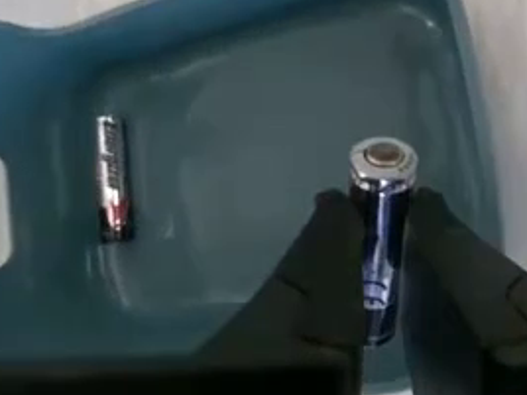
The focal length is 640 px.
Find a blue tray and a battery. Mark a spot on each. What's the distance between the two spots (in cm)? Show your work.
Blue tray: pixel (297, 56), depth ≈ 19.5 cm
Battery: pixel (113, 160), depth ≈ 21.1 cm
Gap in the image plane ≈ 7.0 cm
Depth gap = 21.1 − 19.5 = 1.6 cm
Total distance = √(gap in the image plane² + depth gap²) = √(7.0² + 1.6²) = 7.2 cm
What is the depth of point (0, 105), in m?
0.197
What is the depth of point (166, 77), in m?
0.213
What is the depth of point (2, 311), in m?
0.179
